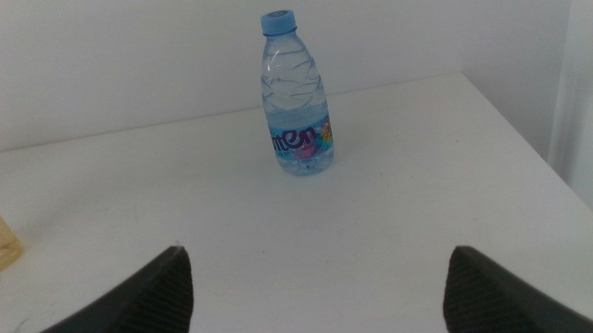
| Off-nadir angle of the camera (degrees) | 59 |
